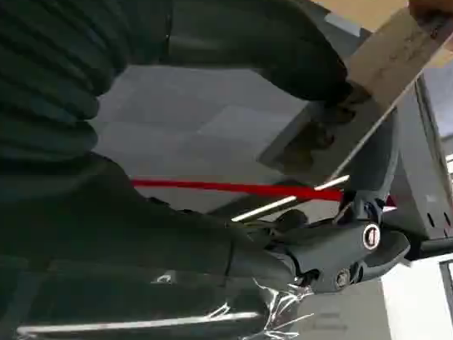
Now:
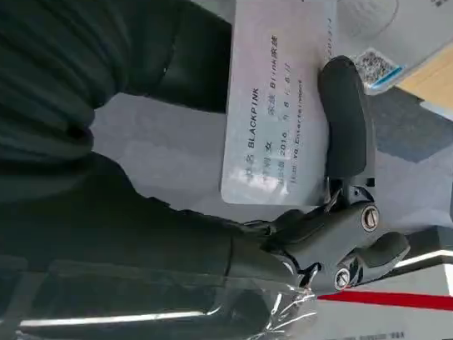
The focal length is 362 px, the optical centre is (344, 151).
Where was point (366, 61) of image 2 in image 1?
out of view
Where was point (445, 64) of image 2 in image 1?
out of view
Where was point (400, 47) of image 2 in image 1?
out of view
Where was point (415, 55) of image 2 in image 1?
out of view
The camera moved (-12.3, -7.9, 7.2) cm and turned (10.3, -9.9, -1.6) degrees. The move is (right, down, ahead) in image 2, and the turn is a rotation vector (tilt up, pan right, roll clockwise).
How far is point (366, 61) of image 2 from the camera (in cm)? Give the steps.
In image 1: out of view, so can't triangulate
Depth by eye ≈ 17.9 cm
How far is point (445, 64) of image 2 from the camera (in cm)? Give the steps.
In image 1: out of view, so can't triangulate
Depth by eye ≈ 22.6 cm
